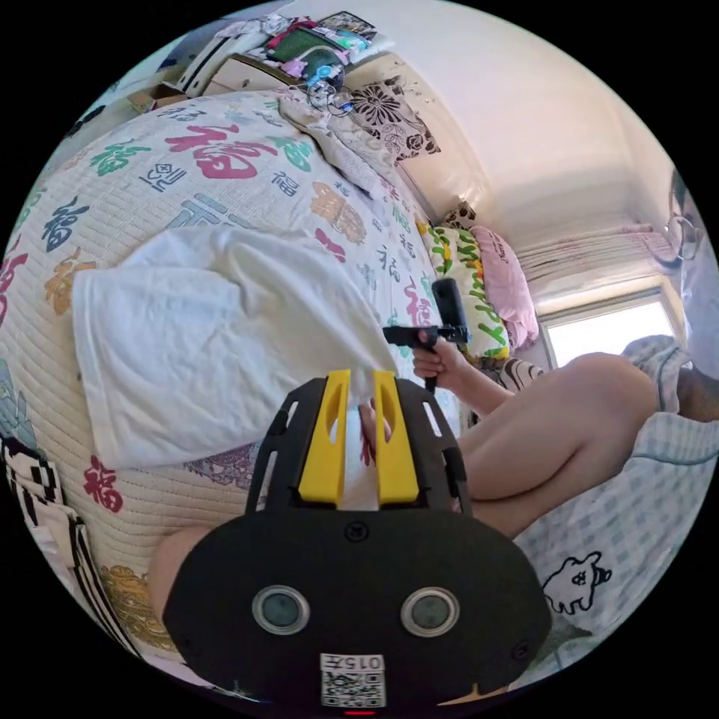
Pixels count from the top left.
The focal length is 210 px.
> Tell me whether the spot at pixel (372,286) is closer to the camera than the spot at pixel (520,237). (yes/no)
Yes.
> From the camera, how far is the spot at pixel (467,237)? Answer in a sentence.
I'd say 1045mm.
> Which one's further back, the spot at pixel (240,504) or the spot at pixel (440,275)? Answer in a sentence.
The spot at pixel (440,275) sits farther back.
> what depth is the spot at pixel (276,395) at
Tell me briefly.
Roughly 206mm.
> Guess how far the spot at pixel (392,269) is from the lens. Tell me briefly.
510mm, roughly.
